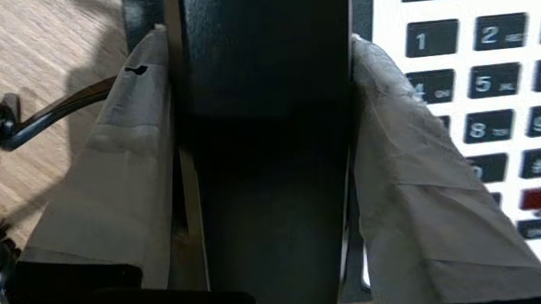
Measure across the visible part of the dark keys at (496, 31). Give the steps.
Real span ≈ 1.5 cm
Edge pixels: (475, 34), (525, 29)
Span in the image = √((525 - 475)² + (34 - 29)²) = 50 px
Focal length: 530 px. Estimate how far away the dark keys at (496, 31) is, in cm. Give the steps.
Depth = focal length × real span / span in the image = 530 × 1.5 / 50 = 15.9 cm
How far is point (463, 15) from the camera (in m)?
0.154
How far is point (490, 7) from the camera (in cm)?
15.4
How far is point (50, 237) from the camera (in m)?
0.083
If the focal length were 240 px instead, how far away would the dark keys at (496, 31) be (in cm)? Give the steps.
Depth = focal length × real span / span in the image = 240 × 1.5 / 50 = 7.2 cm
